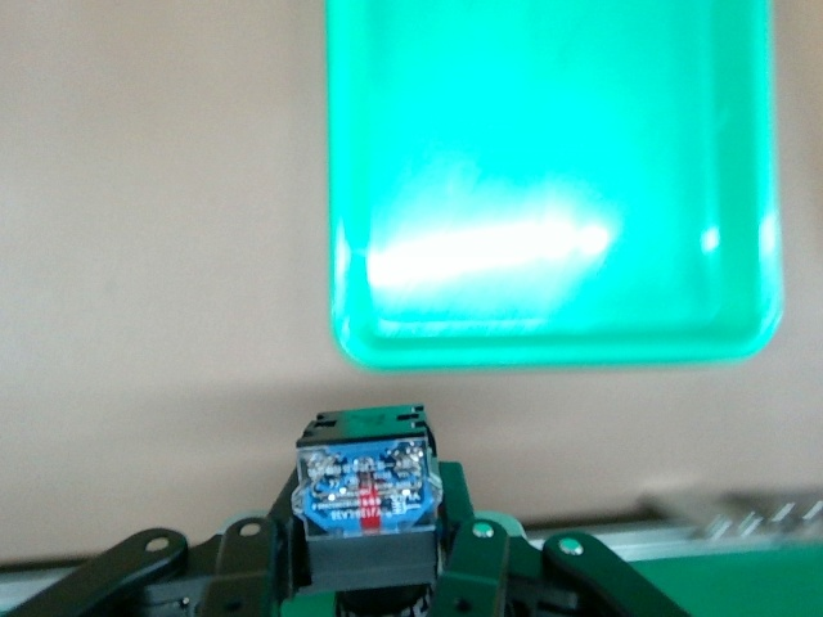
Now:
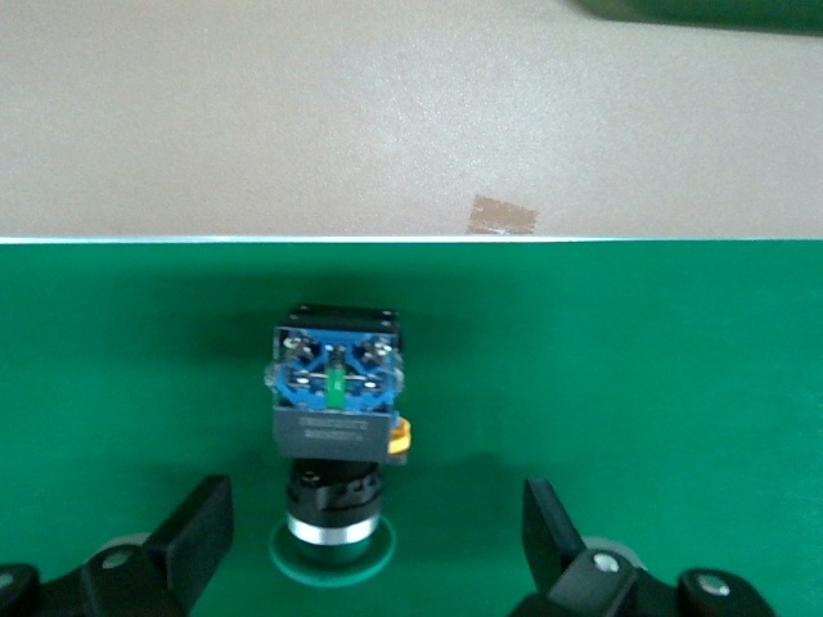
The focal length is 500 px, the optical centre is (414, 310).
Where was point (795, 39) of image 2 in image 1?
[521, 371]
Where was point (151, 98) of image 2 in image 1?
[82, 451]
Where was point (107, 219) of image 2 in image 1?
[50, 536]
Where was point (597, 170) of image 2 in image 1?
hidden
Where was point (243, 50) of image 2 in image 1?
[143, 414]
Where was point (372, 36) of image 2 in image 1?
[228, 397]
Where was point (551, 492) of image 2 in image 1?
on the gripper
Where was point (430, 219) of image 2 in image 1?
hidden
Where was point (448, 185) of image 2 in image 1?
hidden
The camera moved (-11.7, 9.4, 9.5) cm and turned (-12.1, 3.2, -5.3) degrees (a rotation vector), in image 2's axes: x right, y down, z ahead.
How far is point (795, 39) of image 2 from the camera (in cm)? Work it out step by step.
Same point in image 1: (521, 371)
Lens distortion: small
Without the rotation = (521, 371) rotated by (12.1, -3.2, 5.3) degrees = (490, 273)
Shift in x = 490 - 795 = -305 px
Pixels from centre = 490 - 414 = 76 px
Depth = (focal length * move right - pixels from centre * move ahead) / shift = (500 * (-11.7) - 76 * 9.5) / (-305) = (-5850 - 722) / (-305) = -6572 / (-305) = 21.5 cm
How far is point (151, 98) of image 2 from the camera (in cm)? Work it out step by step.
Same point in image 1: (82, 451)
Lens distortion: small
Without the rotation = (82, 451) rotated by (12.1, -3.2, 5.3) degrees = (44, 313)
Shift in y = 313 - 98 = 215 px
Pixels from centre = 313 - 310 = 3 px
Depth = (focal length * move down - pixels from centre * move ahead) / shift = (500 * 9.4 - 3 * 9.5) / 215 = (4700 - 28.5) / 215 = 4671.5 / 215 = 21.7 cm
